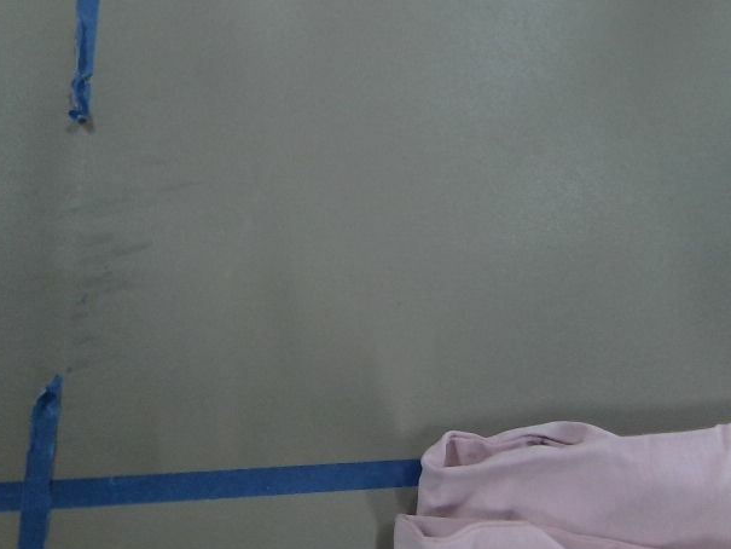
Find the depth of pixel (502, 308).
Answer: 237 mm
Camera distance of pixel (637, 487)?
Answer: 219 mm
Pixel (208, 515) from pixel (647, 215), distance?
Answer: 224 mm
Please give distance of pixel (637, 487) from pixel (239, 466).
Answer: 155 mm
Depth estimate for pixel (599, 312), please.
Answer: 239 mm
